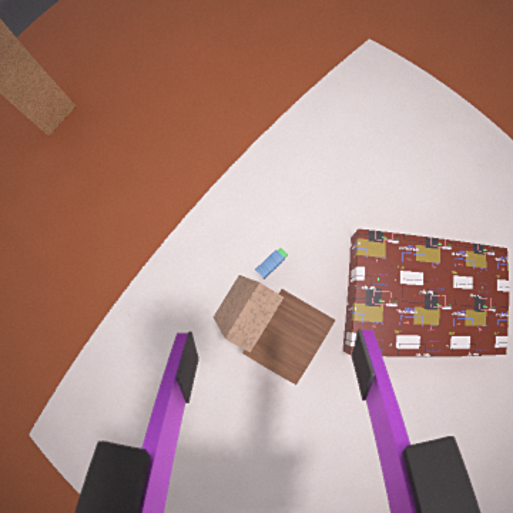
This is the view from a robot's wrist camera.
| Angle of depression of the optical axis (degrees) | 77 |
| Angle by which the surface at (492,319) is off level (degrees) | 0 |
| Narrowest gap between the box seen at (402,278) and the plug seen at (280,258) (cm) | 9 |
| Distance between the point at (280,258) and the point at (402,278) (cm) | 16 |
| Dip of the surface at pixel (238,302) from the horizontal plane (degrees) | 66 |
